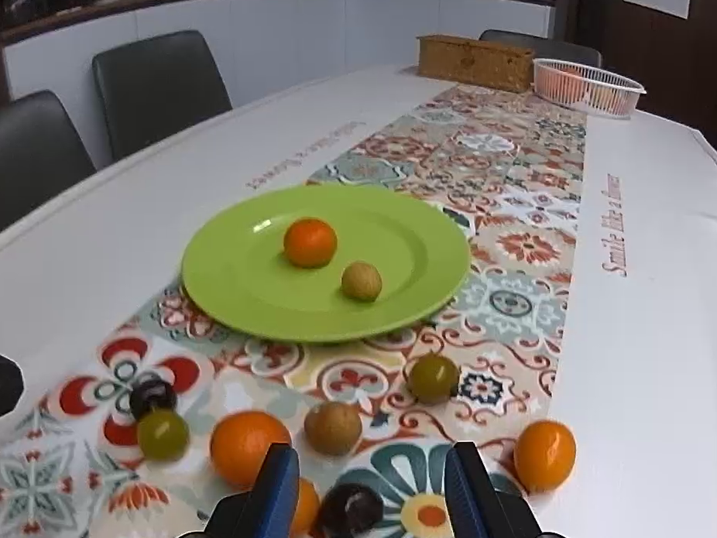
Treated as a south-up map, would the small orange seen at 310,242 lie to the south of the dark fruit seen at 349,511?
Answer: yes
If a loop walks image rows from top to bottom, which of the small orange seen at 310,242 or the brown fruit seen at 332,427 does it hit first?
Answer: the small orange
